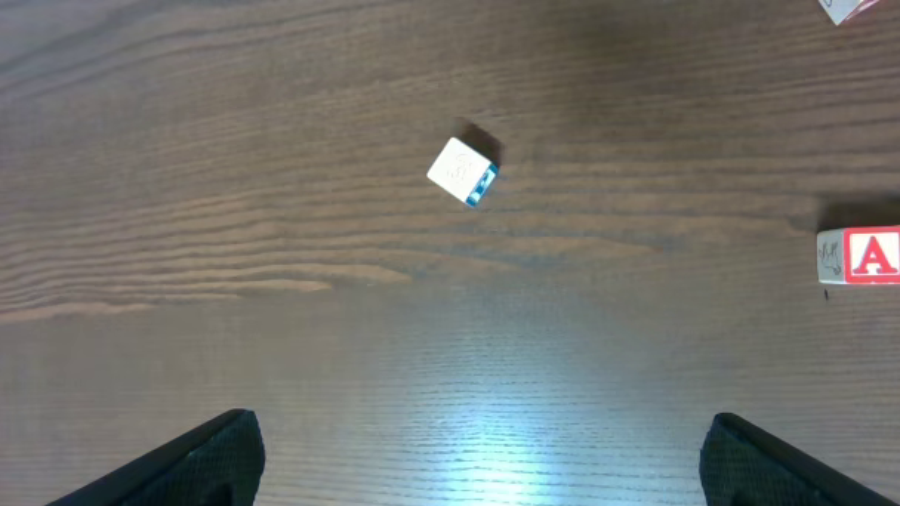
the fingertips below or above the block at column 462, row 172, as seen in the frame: below
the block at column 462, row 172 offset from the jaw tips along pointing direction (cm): 22.1
